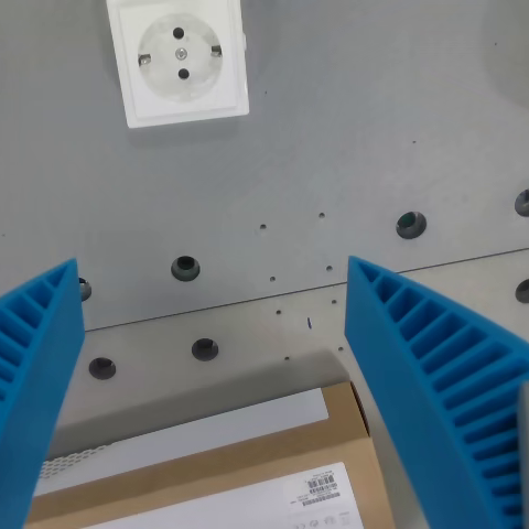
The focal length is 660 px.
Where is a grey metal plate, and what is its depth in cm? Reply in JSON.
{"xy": [3, 168], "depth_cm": 38.6}
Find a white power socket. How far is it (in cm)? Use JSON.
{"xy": [180, 49], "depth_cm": 32.9}
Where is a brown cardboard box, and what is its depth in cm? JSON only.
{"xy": [336, 440], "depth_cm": 40.4}
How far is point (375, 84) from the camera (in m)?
0.37
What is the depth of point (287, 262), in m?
0.42
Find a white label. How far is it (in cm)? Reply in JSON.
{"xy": [320, 495], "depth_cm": 40.7}
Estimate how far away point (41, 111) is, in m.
0.37
